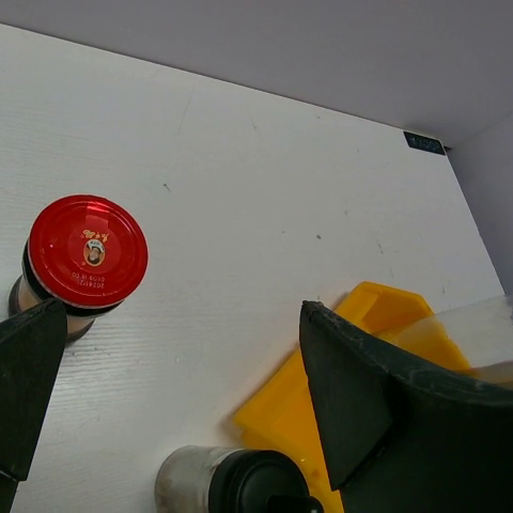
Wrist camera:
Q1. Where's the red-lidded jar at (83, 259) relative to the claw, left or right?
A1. left

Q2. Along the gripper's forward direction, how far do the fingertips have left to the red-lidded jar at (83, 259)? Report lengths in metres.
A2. I'd say 0.061 m.

